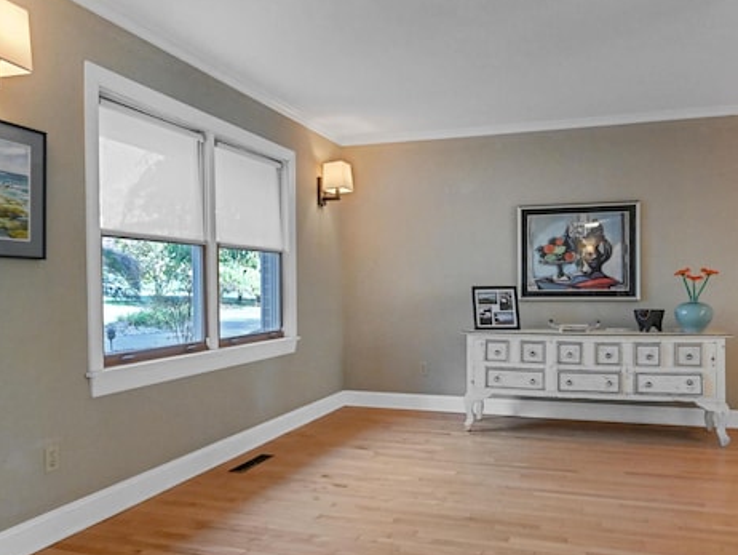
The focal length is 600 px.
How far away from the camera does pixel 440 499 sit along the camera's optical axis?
10.5 ft

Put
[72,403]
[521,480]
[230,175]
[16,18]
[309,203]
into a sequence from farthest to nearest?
1. [309,203]
2. [230,175]
3. [521,480]
4. [72,403]
5. [16,18]

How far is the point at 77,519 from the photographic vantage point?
2.85 meters

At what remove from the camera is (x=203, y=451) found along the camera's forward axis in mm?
3749

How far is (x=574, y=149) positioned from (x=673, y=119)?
789mm

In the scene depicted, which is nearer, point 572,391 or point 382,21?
point 382,21

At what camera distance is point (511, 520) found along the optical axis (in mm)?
2895

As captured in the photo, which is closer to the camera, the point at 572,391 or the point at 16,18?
the point at 16,18

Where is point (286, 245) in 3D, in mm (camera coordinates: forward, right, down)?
(4810, -647, -250)

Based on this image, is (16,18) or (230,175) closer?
(16,18)

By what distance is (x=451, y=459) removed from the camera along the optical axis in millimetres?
3944

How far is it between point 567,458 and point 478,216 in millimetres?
2275

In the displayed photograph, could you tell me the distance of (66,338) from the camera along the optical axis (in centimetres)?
285

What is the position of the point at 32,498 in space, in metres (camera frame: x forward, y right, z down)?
(2.65, -1.46, 0.96)

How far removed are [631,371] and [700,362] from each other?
474 mm

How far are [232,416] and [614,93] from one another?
11.6 feet

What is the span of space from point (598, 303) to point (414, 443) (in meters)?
1.99

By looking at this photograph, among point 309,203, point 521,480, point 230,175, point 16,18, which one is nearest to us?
point 16,18

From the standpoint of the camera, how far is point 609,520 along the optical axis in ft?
9.43

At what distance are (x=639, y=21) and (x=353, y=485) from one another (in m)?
2.98

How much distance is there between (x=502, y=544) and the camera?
8.60 feet

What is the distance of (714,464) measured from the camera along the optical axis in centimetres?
376

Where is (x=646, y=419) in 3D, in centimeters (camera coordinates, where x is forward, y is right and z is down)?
(484, 228, 117)
